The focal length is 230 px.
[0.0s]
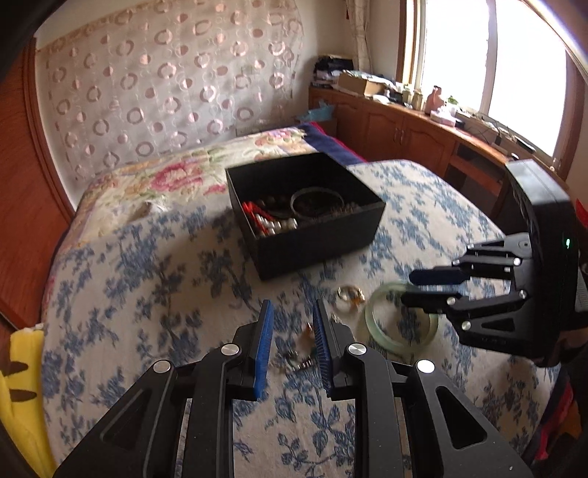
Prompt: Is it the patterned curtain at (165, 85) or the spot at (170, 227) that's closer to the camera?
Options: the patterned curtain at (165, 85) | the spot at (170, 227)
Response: the spot at (170, 227)

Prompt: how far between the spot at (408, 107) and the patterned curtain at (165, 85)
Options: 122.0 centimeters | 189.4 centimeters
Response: 189.4 centimeters

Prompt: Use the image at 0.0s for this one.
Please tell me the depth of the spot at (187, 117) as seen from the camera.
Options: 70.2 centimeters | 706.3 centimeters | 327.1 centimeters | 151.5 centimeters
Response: 151.5 centimeters

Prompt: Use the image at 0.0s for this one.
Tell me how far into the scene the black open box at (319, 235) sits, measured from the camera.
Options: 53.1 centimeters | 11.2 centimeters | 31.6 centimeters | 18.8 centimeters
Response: 18.8 centimeters

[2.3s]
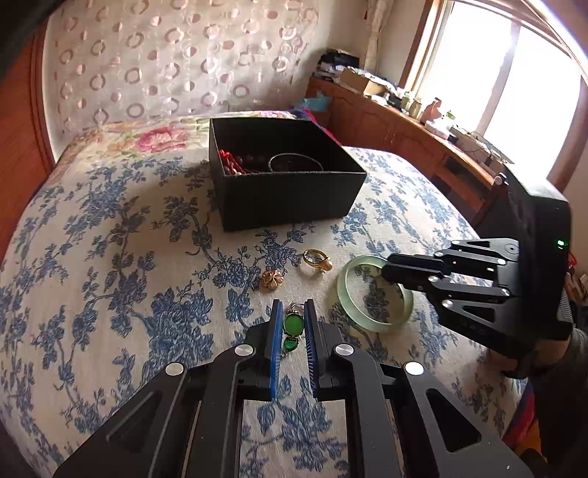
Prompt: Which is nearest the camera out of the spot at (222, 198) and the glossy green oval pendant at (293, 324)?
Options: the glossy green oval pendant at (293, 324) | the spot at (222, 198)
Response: the glossy green oval pendant at (293, 324)

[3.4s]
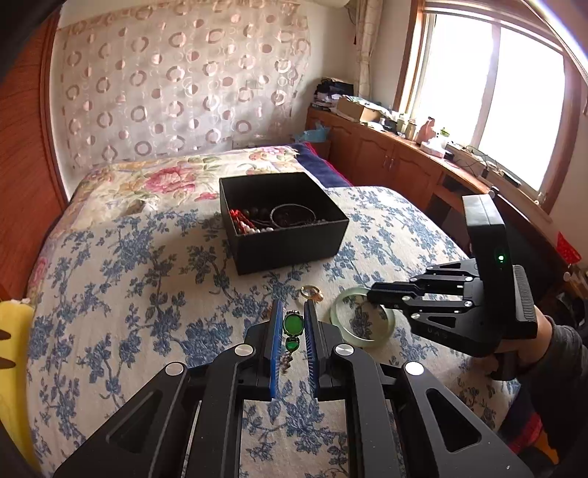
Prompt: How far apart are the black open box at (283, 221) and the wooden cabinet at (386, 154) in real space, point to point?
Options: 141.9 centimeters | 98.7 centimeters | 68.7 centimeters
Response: 141.9 centimeters

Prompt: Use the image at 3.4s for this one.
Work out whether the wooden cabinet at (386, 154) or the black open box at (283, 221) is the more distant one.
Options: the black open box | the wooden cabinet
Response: the wooden cabinet

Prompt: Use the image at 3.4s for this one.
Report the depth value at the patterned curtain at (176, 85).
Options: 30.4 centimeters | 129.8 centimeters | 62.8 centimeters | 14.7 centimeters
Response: 129.8 centimeters

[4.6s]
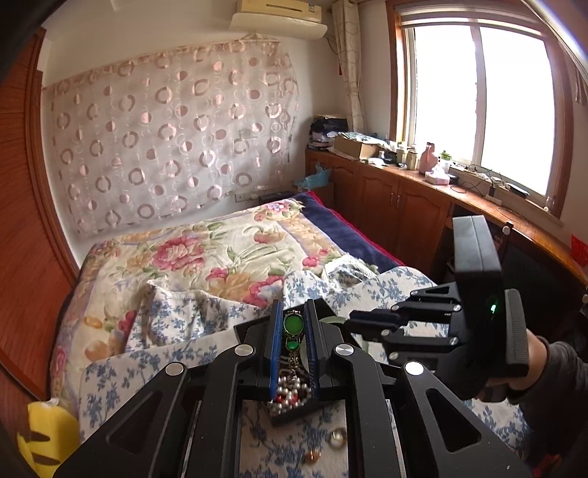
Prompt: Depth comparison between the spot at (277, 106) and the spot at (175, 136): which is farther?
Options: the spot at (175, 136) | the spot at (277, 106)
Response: the spot at (277, 106)

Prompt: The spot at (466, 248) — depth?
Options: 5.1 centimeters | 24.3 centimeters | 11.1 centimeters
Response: 11.1 centimeters

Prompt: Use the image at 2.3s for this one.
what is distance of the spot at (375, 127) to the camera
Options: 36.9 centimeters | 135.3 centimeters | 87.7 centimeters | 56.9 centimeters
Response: 135.3 centimeters

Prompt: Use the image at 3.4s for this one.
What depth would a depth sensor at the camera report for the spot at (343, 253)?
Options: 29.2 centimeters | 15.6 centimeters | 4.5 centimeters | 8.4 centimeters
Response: 29.2 centimeters

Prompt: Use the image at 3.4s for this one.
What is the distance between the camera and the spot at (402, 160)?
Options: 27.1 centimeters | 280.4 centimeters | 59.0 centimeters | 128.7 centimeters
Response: 128.7 centimeters

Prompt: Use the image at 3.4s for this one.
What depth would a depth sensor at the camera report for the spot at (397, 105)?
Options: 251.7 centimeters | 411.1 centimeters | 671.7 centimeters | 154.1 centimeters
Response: 154.1 centimeters

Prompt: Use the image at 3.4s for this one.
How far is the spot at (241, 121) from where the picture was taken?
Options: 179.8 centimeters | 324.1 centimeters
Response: 179.8 centimeters

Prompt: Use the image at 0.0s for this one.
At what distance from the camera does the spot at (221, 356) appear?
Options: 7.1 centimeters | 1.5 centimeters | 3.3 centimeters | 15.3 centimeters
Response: 7.1 centimeters

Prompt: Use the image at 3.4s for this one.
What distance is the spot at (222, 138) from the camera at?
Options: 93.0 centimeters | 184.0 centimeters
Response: 184.0 centimeters

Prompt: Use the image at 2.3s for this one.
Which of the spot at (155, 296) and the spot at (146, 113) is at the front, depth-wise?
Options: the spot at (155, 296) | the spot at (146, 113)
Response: the spot at (155, 296)

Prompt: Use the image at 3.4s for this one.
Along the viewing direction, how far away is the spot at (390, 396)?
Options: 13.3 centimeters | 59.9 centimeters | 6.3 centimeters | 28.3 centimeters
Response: 6.3 centimeters

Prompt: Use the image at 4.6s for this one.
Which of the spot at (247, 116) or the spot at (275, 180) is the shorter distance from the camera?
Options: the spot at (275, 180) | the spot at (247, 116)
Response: the spot at (247, 116)

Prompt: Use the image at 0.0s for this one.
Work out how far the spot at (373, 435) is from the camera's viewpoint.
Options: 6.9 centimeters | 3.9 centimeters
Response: 3.9 centimeters

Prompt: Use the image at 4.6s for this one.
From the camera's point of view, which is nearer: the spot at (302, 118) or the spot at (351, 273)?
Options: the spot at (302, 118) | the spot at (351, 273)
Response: the spot at (351, 273)

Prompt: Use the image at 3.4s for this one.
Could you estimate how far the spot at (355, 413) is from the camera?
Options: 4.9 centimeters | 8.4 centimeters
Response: 4.9 centimeters

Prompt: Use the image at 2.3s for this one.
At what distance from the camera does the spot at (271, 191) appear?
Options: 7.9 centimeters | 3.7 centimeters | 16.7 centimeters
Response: 16.7 centimeters

